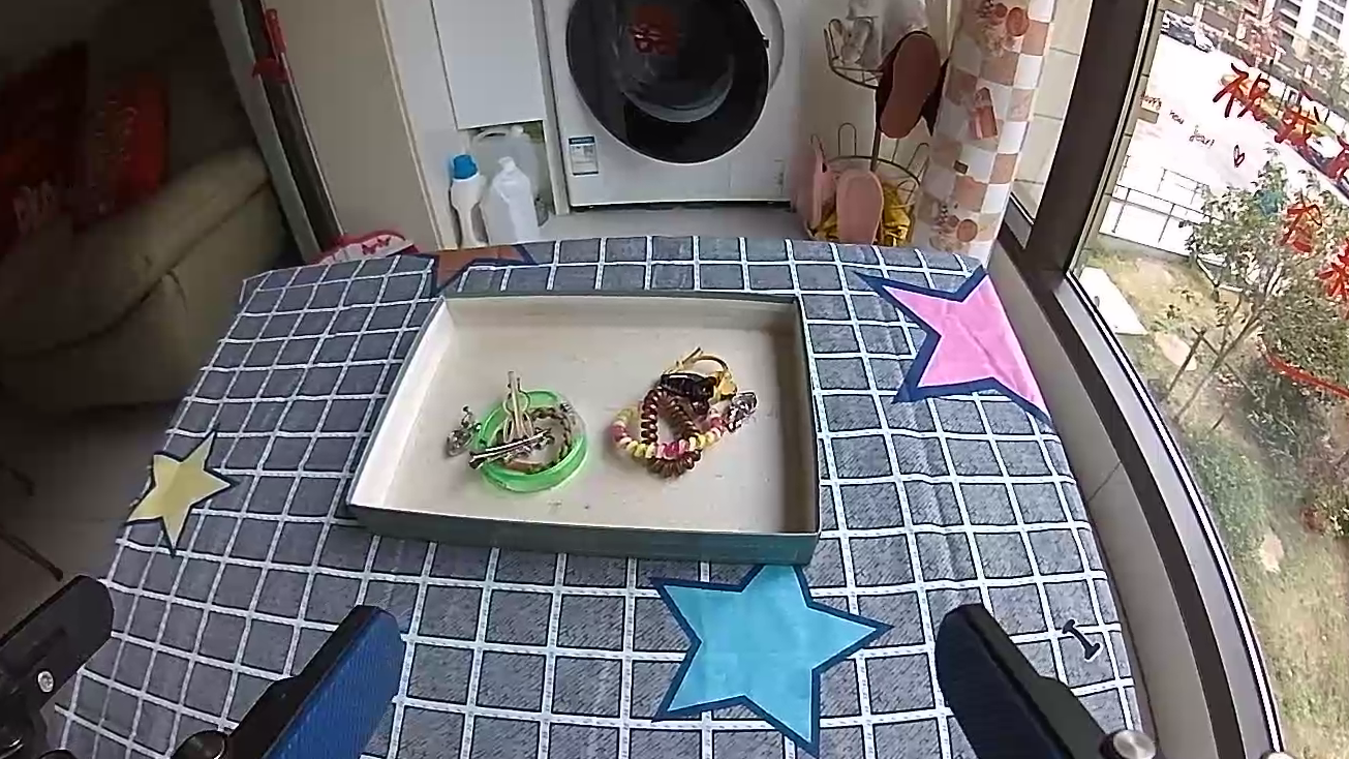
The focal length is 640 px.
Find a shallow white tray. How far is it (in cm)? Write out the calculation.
Pixel: (600, 353)
Edges: (384, 413), (815, 430)
Apparent span = sqrt((815 - 384)**2 + (430 - 413)**2) = 431 px
True span ~ 30.4 cm
Depth = focal length * true span / apparent span = 640 * 30.4 / 431 = 45.1 cm
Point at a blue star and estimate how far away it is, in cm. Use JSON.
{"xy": [761, 641], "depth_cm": 33.9}
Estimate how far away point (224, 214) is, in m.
1.055
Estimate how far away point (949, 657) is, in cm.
9.8
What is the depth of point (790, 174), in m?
1.525
